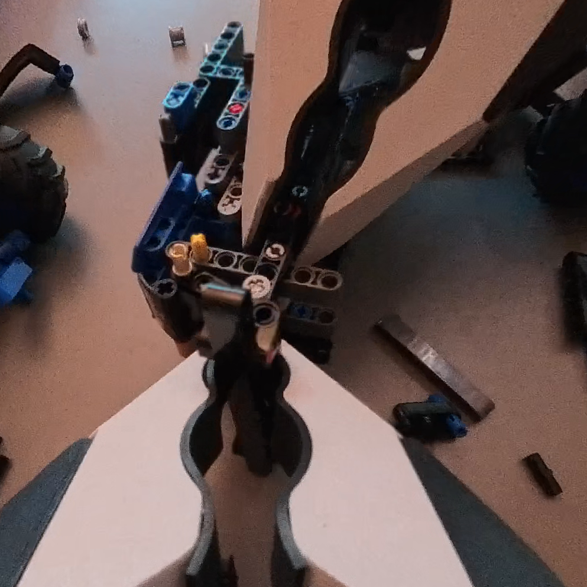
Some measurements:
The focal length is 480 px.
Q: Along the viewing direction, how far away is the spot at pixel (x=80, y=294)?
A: About 8.1 inches from the camera.
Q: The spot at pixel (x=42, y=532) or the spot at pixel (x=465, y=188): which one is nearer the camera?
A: The spot at pixel (x=42, y=532) is closer.
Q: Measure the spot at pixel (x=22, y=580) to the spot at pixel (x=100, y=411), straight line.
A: Looks like 5.0 inches.
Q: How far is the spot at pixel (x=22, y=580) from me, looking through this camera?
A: Its depth is about 2.2 inches.
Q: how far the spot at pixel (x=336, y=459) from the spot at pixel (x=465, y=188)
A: That's roughly 7.5 inches.
